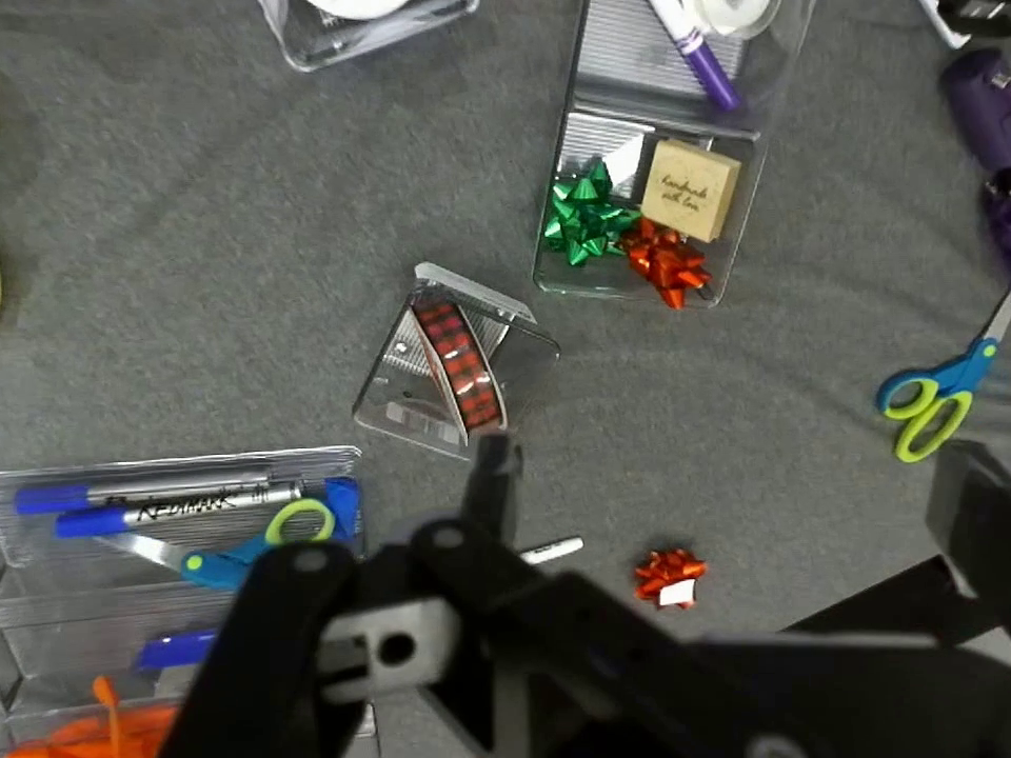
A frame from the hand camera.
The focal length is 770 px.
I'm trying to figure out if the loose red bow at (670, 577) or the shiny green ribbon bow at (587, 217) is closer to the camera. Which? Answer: the shiny green ribbon bow
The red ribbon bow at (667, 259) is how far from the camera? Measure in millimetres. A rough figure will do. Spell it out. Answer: four hundred ninety-four millimetres
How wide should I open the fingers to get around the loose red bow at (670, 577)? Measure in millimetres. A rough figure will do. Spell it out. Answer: fifty-four millimetres
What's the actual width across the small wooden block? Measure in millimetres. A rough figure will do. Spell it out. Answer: fifty-eight millimetres
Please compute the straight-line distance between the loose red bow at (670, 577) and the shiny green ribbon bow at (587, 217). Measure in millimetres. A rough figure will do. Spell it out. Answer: three hundred twenty-four millimetres
